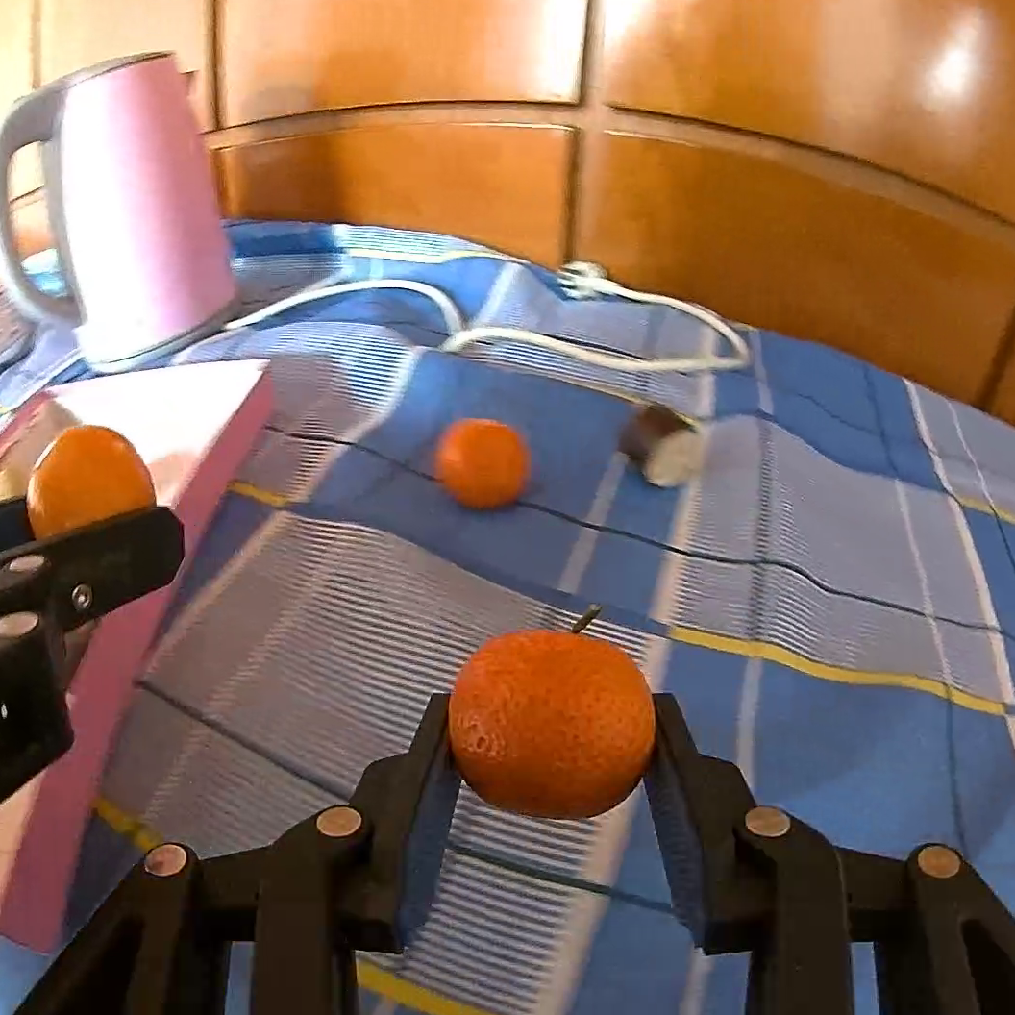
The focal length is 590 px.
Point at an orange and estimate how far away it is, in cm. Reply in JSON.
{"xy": [550, 719], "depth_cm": 9.4}
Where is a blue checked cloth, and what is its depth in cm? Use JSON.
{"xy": [928, 628], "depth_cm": 23.2}
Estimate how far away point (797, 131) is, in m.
0.330
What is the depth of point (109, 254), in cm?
28.7
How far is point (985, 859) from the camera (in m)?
0.148
